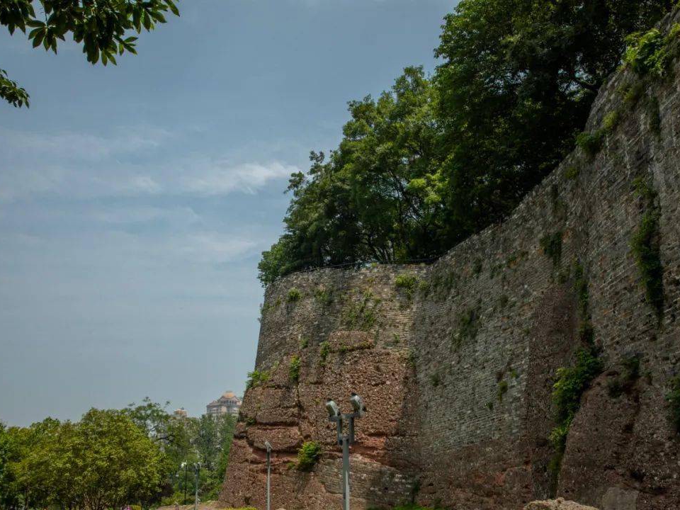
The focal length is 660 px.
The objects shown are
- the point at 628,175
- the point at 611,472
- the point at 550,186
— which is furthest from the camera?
the point at 550,186

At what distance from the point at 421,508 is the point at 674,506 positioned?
1164 centimetres

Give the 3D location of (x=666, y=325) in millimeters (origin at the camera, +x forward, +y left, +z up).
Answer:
(10756, -5241, -1132)

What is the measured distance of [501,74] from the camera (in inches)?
838

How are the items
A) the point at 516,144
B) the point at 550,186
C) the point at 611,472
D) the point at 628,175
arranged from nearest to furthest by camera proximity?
1. the point at 611,472
2. the point at 628,175
3. the point at 550,186
4. the point at 516,144

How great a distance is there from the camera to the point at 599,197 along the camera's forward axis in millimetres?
13868

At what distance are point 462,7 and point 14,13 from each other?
767 inches

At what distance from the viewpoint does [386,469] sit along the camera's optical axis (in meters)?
22.1

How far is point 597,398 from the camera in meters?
11.7

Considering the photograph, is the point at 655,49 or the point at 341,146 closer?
the point at 655,49

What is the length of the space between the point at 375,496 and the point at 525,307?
338 inches

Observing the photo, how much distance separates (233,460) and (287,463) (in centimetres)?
289

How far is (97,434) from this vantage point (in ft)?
101

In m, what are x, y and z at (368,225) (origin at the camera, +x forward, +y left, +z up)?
(35.41, -1.53, 1.57)

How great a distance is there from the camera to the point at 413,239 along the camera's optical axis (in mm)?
33255

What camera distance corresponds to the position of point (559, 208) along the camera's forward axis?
16.5m

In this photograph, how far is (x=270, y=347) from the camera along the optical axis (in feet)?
92.7

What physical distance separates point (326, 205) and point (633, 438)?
25.6 meters

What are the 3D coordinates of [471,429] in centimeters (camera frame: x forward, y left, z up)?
(1861, -367, -488)

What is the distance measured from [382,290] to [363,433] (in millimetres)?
5720

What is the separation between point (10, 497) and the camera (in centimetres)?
4707

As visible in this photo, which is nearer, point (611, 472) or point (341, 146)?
point (611, 472)

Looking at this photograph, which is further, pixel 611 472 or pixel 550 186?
pixel 550 186
